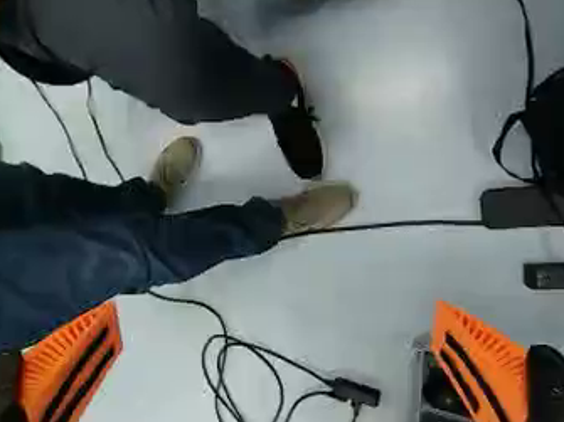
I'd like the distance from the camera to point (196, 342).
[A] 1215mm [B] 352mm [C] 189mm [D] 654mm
[A] 1215mm
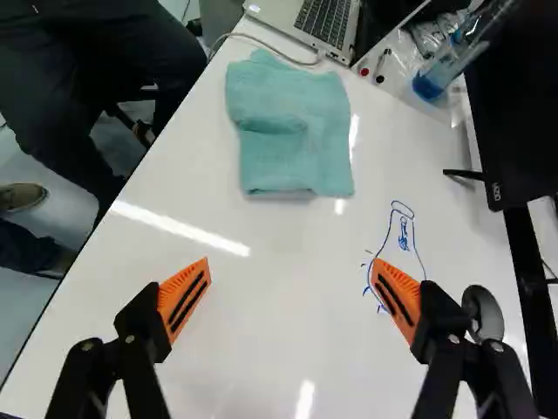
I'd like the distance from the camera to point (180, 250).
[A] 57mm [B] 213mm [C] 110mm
[B] 213mm
